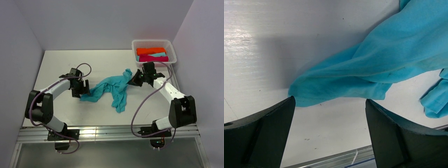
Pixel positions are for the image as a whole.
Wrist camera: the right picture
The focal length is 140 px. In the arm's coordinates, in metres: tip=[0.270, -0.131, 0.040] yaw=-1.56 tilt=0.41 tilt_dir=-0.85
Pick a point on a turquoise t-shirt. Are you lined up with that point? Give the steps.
Turquoise t-shirt: at (392, 59)
Spot straight below the gripper: (324, 88)
Gap right in the image ≈ 0.055 m
Gap up in the image ≈ 0.048 m
Image right, in the arm's axes = (cos(yaw), sin(yaw)) = (cos(-1.56), sin(-1.56)) = (0.011, -1.000)
Image up, in the arm's axes = (-sin(yaw), cos(yaw)) = (1.000, 0.011)
Move = gap right × image right + gap up × image up = 0.055 × (0.011, -1.000) + 0.048 × (1.000, 0.011) = (0.049, -0.054) m
Target = tip + move = (0.270, -0.131) + (0.049, -0.054) = (0.319, -0.185) m
Length of the move = √(0.049² + (-0.054)²) = 0.073 m
Lined up (within 0.02 m)? 0.073 ≥ 0.02, so no
